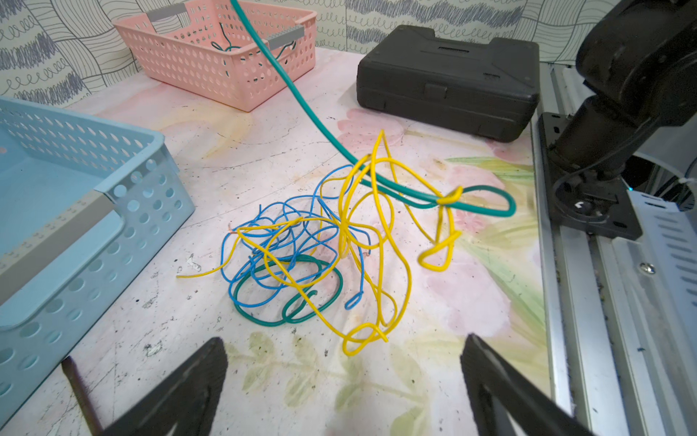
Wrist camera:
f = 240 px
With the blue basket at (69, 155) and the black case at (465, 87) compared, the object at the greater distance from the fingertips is the blue basket.
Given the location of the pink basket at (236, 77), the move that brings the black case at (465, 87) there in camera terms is 11.8 inches to the left, 1.2 inches up and 1.5 inches forward.
